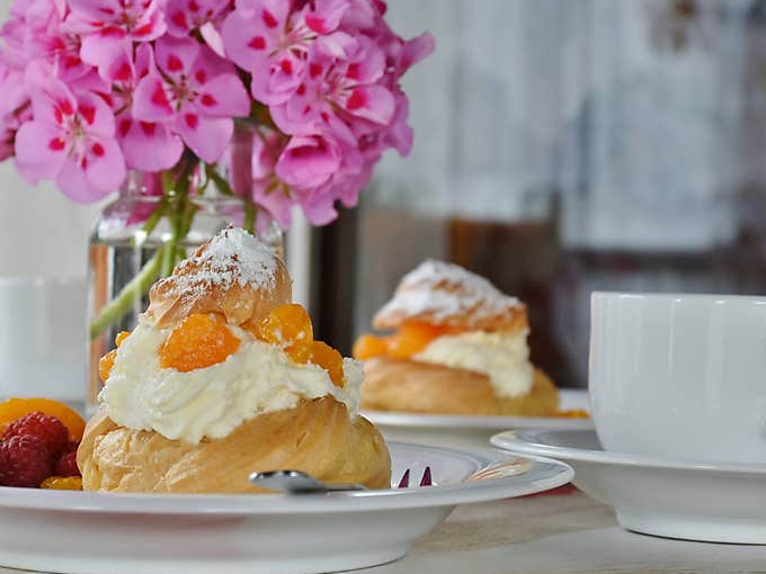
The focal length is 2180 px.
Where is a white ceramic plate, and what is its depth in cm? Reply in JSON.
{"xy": [480, 421], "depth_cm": 79.3}
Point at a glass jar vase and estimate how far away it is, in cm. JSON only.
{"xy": [153, 249], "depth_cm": 81.2}
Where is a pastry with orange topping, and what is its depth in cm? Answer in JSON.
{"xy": [226, 386], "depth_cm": 61.1}
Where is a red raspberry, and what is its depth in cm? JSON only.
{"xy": [41, 431], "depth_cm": 66.1}
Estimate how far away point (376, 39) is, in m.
0.819
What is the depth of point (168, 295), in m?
0.631
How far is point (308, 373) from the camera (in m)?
0.620
